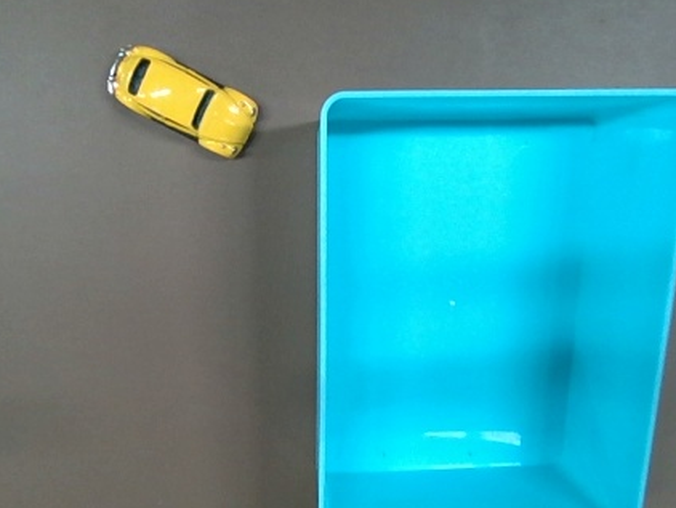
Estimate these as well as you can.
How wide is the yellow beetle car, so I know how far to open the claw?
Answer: 43 mm
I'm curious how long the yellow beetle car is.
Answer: 112 mm
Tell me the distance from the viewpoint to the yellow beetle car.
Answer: 441 mm
